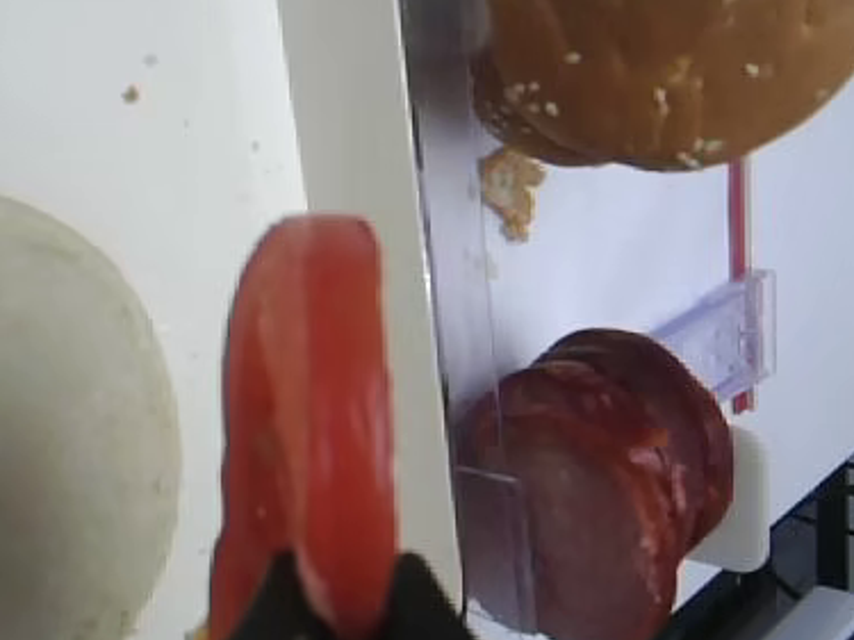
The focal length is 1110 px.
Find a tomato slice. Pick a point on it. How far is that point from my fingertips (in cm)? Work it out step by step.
Where the fingertips would meet: at (351, 632), depth ≈ 12.1 cm
Tomato slice: at (306, 376), depth ≈ 10.3 cm
Forward = object depth − fingertip depth = 10.3 − 12.1 = -1.8 cm
Right of the fingertips ≈ -0.4 cm
Down from the fingertips ≈ -2.8 cm
Straight-line distance = √(forward² + right² + down²) = √((-1.8)² + (-0.4)² + (-2.8)²) = 3.4 cm
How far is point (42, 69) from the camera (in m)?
0.185
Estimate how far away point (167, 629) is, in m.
0.220
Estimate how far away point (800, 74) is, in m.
0.205
